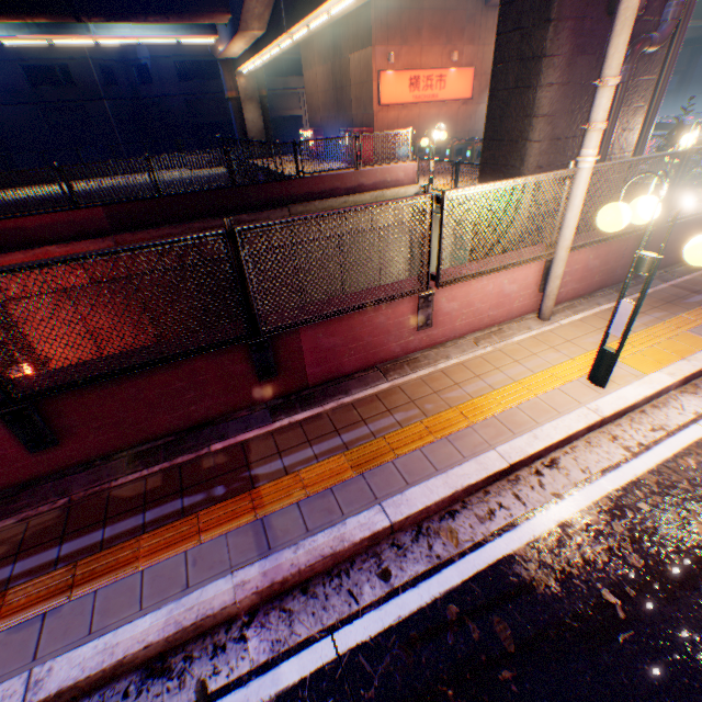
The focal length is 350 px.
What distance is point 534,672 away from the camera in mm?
2414

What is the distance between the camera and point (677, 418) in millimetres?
4168

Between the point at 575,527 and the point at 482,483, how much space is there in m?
0.85

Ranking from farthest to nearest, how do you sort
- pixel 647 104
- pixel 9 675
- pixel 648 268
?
pixel 647 104, pixel 648 268, pixel 9 675

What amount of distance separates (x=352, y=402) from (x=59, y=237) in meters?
12.4

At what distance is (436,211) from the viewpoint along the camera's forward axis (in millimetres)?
15539

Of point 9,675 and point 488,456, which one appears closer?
point 9,675

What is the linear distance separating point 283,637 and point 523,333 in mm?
4970

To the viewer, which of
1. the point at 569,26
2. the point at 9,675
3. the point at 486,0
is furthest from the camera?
the point at 486,0

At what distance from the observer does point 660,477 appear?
3.56 meters

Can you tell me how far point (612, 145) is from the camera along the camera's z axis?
6.91 meters

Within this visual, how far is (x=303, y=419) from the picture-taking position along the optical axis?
430 centimetres

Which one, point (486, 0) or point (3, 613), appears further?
point (486, 0)

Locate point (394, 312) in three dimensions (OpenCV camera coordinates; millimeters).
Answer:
(581, -522, 4703)

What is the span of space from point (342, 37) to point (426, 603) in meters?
28.4

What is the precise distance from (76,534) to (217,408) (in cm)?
170

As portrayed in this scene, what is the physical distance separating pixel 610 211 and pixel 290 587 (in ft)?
14.9

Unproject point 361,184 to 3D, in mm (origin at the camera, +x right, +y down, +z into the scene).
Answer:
(433, -6906, 14586)

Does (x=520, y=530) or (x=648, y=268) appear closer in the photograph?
(x=520, y=530)

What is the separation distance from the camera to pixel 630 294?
6.34 m

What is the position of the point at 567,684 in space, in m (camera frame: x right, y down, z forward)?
(1.45, 2.24, 2.35)

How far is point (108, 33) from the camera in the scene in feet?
68.6

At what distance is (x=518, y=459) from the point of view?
361 cm
